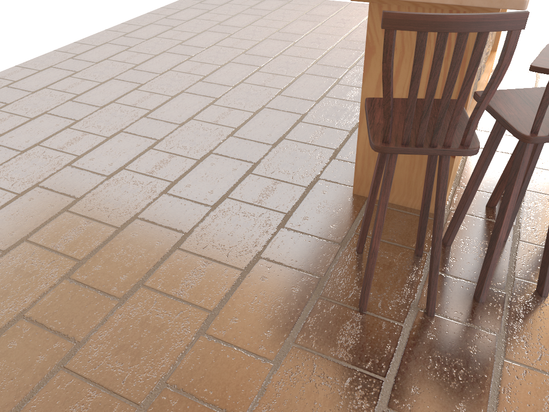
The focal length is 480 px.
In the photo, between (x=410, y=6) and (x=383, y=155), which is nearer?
(x=383, y=155)

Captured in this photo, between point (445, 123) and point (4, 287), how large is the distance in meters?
2.19

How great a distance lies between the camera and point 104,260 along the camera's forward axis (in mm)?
2502

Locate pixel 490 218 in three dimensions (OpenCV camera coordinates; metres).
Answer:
(1.23, 0.07, 2.70)

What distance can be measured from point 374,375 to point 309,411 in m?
0.31

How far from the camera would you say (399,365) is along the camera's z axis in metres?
1.95

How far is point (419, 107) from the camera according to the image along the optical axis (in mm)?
1926

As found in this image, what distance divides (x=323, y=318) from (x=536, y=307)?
38.5 inches

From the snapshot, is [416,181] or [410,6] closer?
[410,6]

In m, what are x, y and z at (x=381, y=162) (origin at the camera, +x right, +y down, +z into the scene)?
(0.46, -0.19, 2.06)

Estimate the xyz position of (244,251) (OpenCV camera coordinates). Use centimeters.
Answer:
(-16, 24, 253)

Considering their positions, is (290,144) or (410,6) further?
(290,144)

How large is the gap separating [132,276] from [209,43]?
12.0ft

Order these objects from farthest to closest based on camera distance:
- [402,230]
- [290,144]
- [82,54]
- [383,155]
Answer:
[82,54], [290,144], [402,230], [383,155]

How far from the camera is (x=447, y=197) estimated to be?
277 cm

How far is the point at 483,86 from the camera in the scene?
368cm

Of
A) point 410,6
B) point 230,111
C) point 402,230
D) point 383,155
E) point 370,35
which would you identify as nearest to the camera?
point 383,155

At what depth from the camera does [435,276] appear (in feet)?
6.69

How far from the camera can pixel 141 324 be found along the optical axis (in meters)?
2.16

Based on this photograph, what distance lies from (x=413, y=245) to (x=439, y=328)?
545mm

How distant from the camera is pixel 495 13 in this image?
1.34 m

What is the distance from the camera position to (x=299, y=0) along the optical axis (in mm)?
6771

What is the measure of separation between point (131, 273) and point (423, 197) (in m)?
1.49
